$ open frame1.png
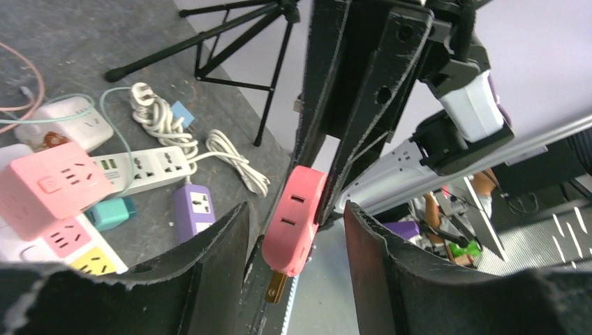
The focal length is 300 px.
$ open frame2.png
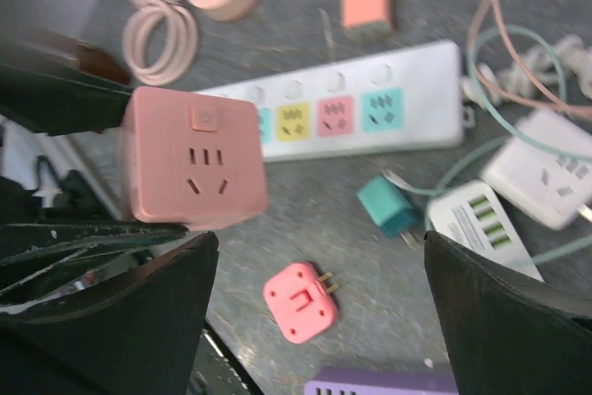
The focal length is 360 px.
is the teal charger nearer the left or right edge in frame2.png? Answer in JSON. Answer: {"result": "right"}
